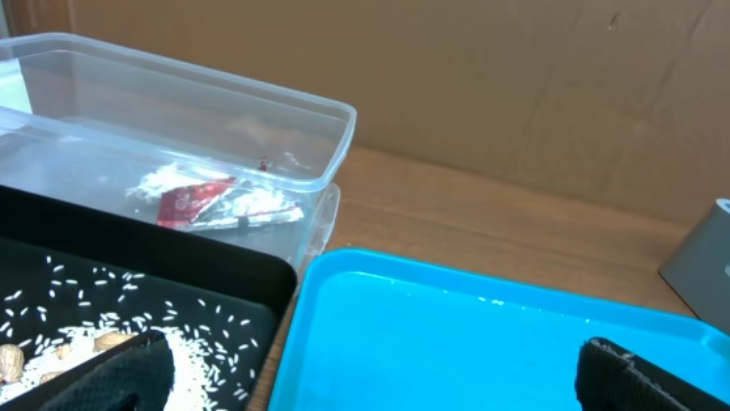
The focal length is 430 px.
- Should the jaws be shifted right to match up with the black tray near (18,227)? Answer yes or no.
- no
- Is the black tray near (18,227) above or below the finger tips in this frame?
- above
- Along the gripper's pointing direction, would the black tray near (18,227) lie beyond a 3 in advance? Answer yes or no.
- yes
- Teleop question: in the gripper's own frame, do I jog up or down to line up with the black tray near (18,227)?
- down
